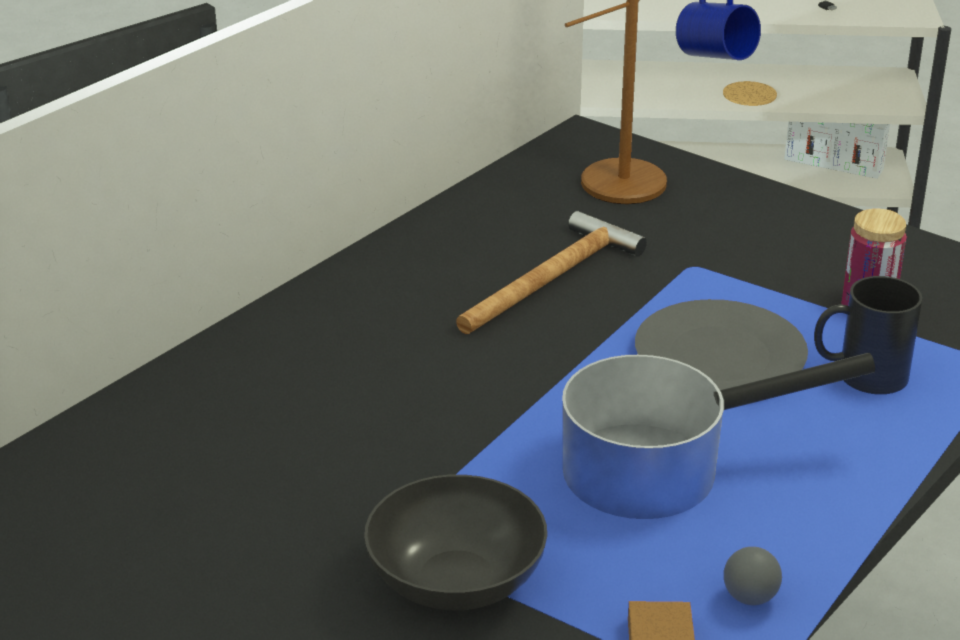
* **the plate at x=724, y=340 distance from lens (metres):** 2.0
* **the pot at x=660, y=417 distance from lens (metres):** 1.9
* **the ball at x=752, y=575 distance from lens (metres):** 1.6
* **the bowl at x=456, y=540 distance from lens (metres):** 1.7
